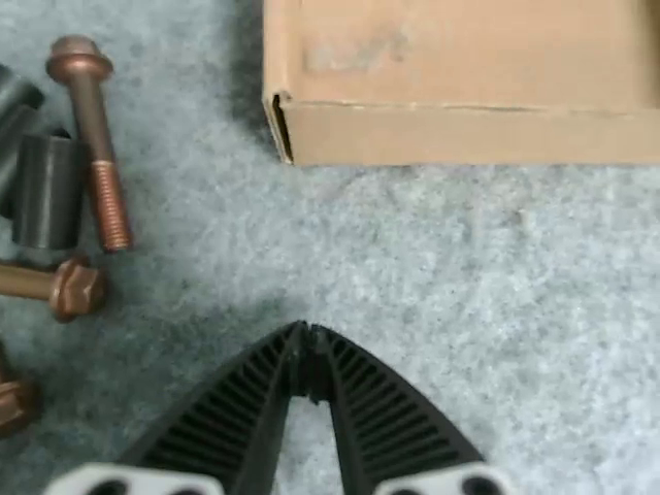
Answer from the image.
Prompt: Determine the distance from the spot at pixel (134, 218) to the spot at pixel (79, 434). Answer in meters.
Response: 0.066 meters

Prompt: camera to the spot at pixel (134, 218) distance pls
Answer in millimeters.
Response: 150 millimeters

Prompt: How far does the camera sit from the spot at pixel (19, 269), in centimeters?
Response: 13.4 centimeters

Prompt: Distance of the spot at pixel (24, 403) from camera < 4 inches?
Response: No

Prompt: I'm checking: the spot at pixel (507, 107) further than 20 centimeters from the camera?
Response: No

